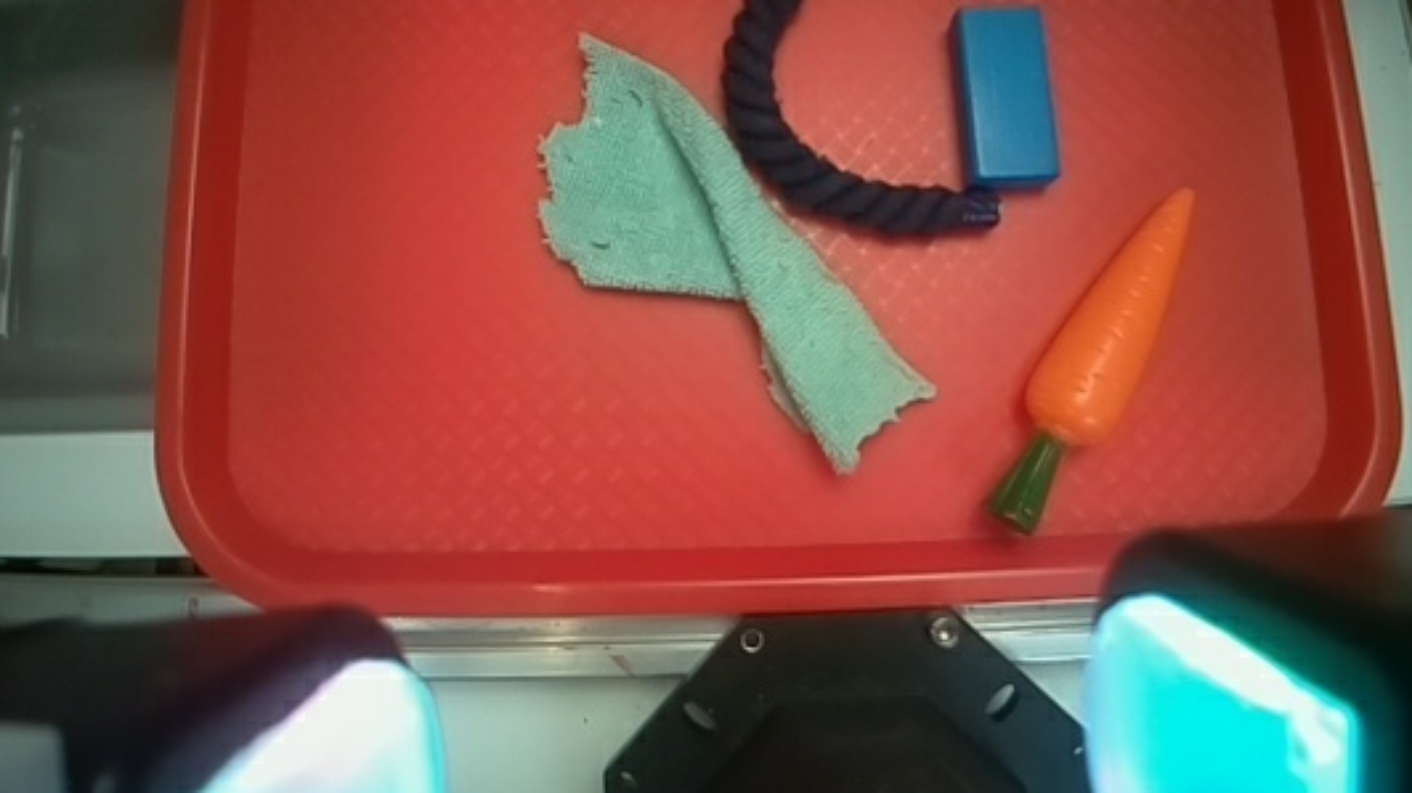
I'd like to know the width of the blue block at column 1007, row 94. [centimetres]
Around 3.1 cm, I'd say.
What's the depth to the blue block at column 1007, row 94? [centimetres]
29.1 cm or so.
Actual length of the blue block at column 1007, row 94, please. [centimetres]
My estimate is 6.2 cm.
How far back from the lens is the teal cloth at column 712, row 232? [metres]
The depth is 0.293 m.
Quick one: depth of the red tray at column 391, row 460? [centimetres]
28.6 cm or so.
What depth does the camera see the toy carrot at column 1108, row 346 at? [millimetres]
282 mm or so.
